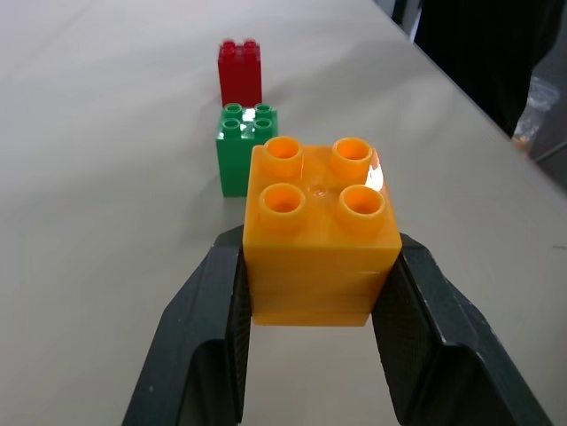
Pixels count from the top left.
**If you measured from the camera, would point [283, 248] or point [182, 187] be closer?**
point [283, 248]

**So how far away from us is point [372, 183] in this picture? (Unit: cm) Leave out the unit.**
8.5

**Depth reading at point [346, 250]? (Unit: cm) Leave out the unit.**
7.2

